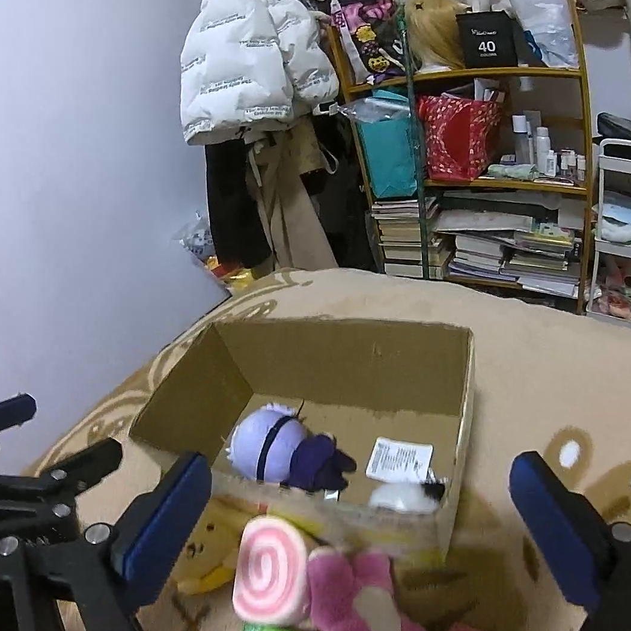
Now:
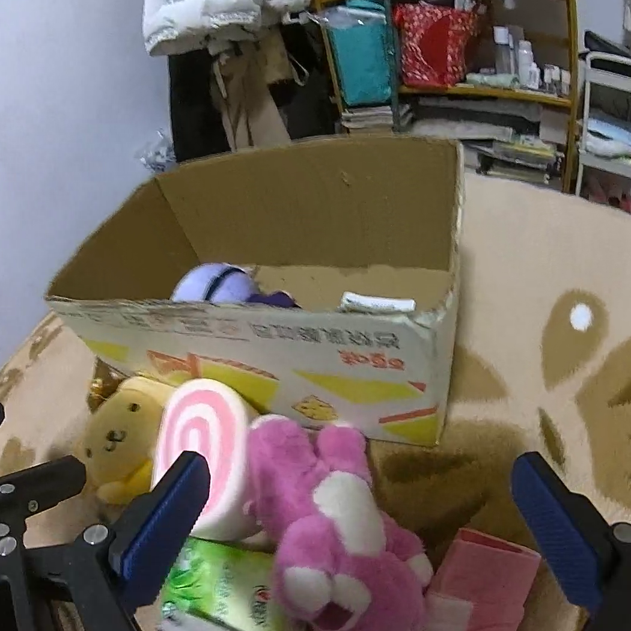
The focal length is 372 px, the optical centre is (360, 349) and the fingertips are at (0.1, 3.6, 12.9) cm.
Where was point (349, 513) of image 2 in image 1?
[377, 615]
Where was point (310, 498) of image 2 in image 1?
[350, 606]
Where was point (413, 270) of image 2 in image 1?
[434, 416]
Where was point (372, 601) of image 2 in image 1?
out of view
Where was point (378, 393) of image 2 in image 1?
[400, 540]
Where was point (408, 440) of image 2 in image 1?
[422, 562]
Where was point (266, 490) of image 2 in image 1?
[320, 599]
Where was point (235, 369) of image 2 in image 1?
[296, 513]
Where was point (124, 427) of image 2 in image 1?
[202, 541]
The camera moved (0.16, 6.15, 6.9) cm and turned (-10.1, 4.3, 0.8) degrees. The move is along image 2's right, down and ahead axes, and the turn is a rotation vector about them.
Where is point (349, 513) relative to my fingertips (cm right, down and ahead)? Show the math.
Match in image 1: (377, 615)
Lens distortion: too large to triangulate
Depth ≈ 14.5 cm
Right of the camera ≈ -0.5 cm
Down from the camera ≈ 6.9 cm
Offset = (right, down, depth) - fingertips = (-0.5, 6.9, 14.5) - (0.1, 3.6, 12.9) = (-0.6, 3.3, 1.6) cm
Would the fingertips close on that exact spot? no
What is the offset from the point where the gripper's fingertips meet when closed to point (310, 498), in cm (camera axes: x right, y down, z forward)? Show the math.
Match in image 1: (350, 606)
Lens distortion: too large to triangulate
Depth ≈ 14.7 cm
Right of the camera ≈ -2.1 cm
Down from the camera ≈ 6.3 cm
Offset = (right, down, depth) - fingertips = (-2.1, 6.3, 14.7) - (0.1, 3.6, 12.9) = (-2.2, 2.7, 1.8) cm
Would the fingertips close on that exact spot? no
